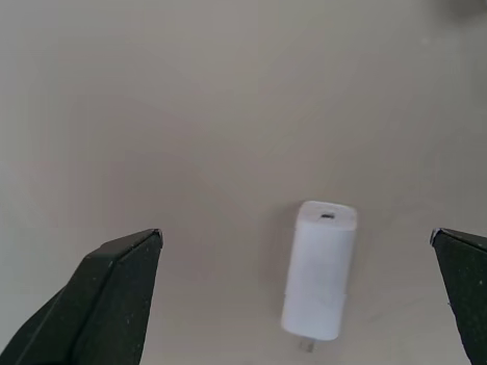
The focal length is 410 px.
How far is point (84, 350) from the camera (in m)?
0.061
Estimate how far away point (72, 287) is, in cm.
6.8
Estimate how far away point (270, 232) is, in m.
0.163
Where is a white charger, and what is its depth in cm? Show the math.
Position in the image: (319, 271)
Endpoints: (307, 338), (330, 203)
Apparent span = √((330 − 307)² + (338 − 203)²) = 137 px
Physical span ≈ 5.0 cm
Depth = focal length × physical span ÷ apparent span = 410 × 5.0 ÷ 137 = 15.0 cm
